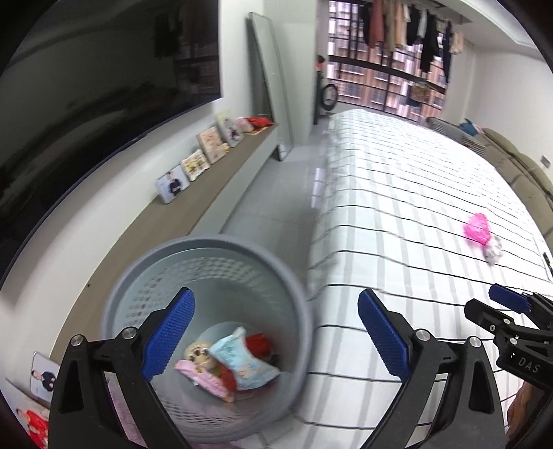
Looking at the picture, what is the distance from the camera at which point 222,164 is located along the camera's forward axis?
111.9cm

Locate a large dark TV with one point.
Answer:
(86, 86)

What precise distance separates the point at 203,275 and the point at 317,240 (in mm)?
189

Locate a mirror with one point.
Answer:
[273,79]

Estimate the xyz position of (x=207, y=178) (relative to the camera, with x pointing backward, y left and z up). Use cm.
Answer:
(-101.0, 34.8, 26.6)

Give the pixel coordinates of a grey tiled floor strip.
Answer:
(277, 193)

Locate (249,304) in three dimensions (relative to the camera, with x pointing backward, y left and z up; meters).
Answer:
(-0.367, 0.050, -0.134)

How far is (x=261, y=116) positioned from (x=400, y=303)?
2.001m

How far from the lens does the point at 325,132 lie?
264.6cm

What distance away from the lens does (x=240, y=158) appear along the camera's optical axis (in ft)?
3.837

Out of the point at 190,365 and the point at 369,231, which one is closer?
the point at 369,231

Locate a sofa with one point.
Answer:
[518,162]

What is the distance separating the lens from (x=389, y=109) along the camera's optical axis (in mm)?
3028

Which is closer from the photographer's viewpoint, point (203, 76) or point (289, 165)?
point (203, 76)

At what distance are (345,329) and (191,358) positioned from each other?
1.061 feet

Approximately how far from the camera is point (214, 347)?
1.009 ft

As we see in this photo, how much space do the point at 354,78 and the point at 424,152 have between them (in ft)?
11.523

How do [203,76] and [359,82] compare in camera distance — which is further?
[359,82]

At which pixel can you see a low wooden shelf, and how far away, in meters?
[194,204], 0.864 meters

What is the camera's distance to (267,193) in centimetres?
154.5

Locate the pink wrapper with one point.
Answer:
[479, 228]

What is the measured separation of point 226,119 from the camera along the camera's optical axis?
1.237 metres

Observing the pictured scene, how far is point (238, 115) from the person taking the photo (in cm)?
151.7
